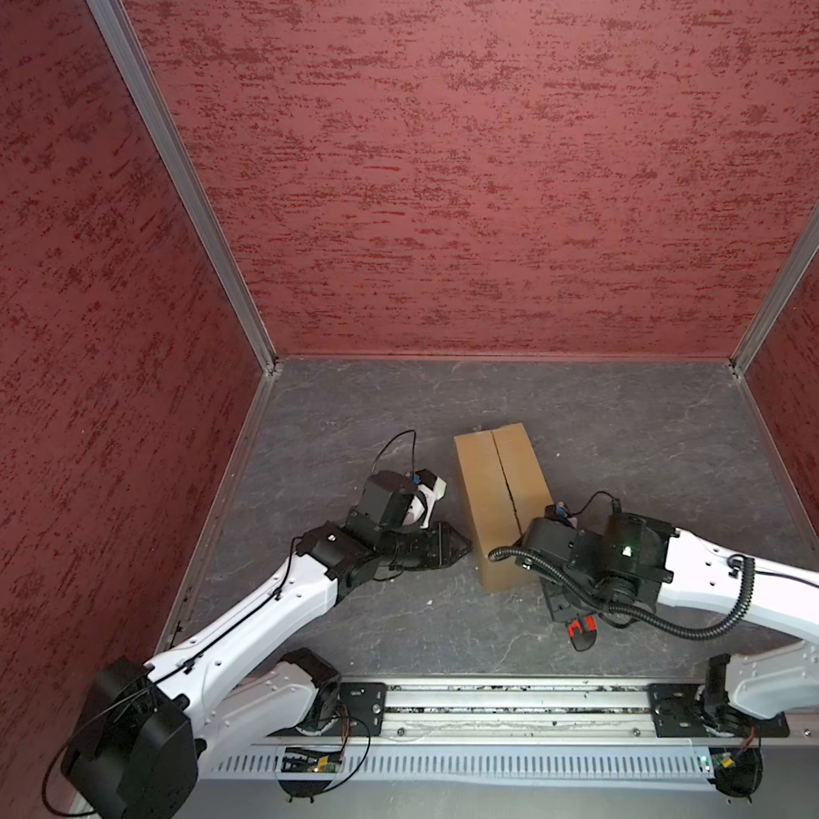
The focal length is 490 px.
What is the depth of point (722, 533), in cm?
94.8
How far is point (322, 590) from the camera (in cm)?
53.6
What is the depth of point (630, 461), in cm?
105.3
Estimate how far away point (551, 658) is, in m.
0.807
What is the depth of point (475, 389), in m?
1.181
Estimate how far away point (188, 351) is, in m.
0.943
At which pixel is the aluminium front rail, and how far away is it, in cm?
(425, 711), 76.6 cm
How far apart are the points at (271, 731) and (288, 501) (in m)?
0.462
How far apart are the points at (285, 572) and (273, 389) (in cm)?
76.5
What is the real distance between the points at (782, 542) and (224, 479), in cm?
114.5
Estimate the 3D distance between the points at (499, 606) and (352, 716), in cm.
27.9
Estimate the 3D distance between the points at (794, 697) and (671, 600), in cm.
24.1
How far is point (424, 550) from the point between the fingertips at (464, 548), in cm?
10.9
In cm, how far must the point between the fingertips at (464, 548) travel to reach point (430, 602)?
14.6
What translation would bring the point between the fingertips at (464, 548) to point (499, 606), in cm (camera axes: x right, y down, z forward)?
5.8, 11.9, 6.3
